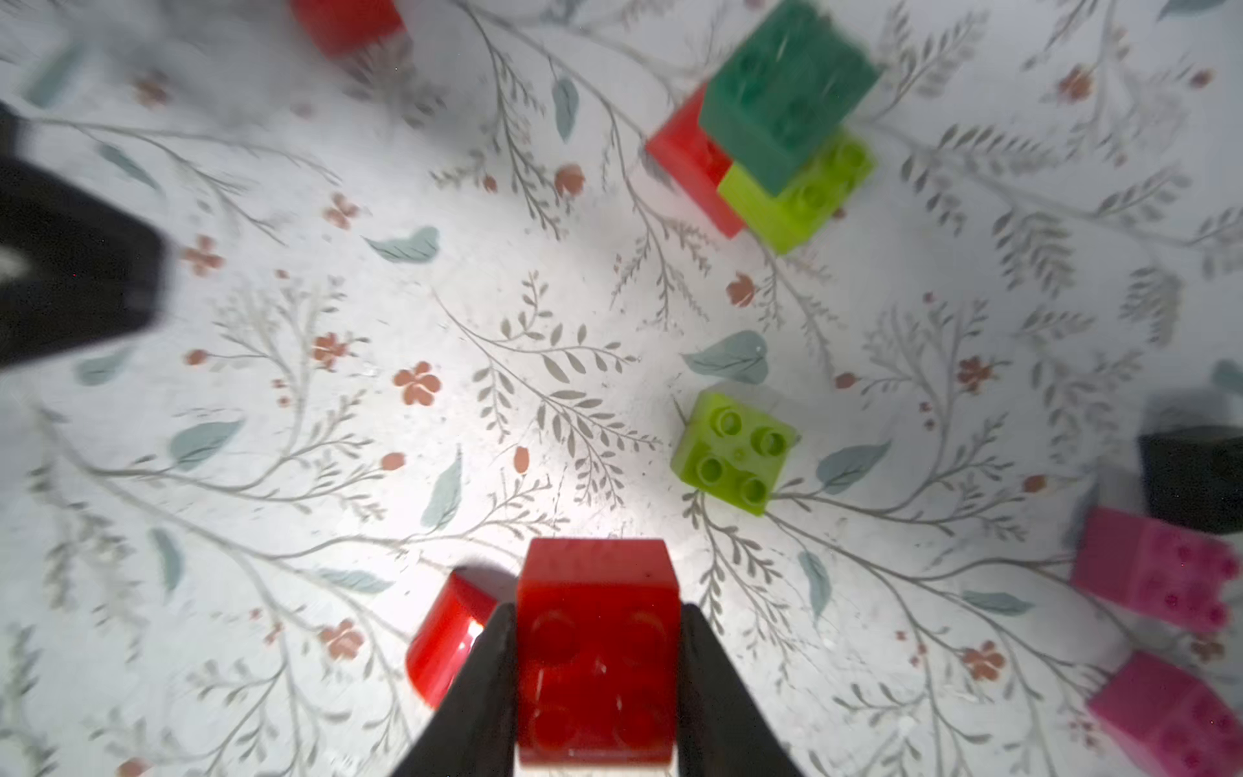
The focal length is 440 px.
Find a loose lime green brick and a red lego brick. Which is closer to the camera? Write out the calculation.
Loose lime green brick: at (732, 457), depth ≈ 15.0 cm
Red lego brick: at (594, 645), depth ≈ 8.5 cm
Depths: 8.5 < 15.0
Closer: red lego brick
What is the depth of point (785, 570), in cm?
17.0
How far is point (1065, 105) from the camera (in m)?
0.173
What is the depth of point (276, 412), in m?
0.164
